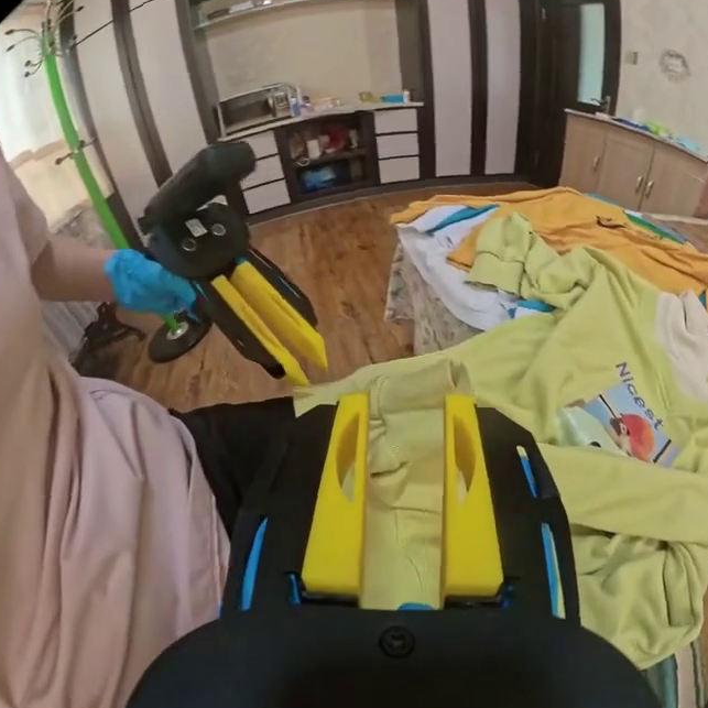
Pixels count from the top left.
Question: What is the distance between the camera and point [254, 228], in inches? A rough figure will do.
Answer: Close to 114 in.

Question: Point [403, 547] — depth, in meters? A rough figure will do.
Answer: Point [403, 547] sits about 0.25 m away.

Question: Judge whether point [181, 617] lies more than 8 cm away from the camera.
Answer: Yes.

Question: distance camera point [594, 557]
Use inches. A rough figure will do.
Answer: About 8 in from the camera.

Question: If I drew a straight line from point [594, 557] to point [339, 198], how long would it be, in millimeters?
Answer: Around 3352 mm, point to point.

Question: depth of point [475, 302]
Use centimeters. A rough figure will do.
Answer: Point [475, 302] sits about 55 cm away.

